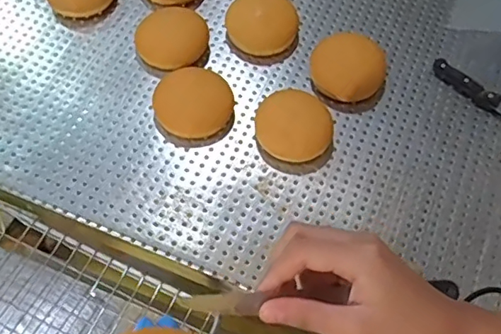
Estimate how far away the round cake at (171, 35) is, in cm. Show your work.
Endpoints: (133, 39), (209, 39)
Actual size ≈ 10.4 cm
Size in the image = 209 - 133 = 76 px
Focal length ≈ 520 px
Distance from the camera = focal length * actual size / size in the image = 520 * 10.4 / 76 = 71.2 cm
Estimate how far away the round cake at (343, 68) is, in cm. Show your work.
Endpoints: (309, 67), (387, 67)
Actual size ≈ 10.5 cm
Size in the image = 387 - 309 = 78 px
Distance from the camera = focal length * actual size / size in the image = 520 * 10.5 / 78 = 70.0 cm
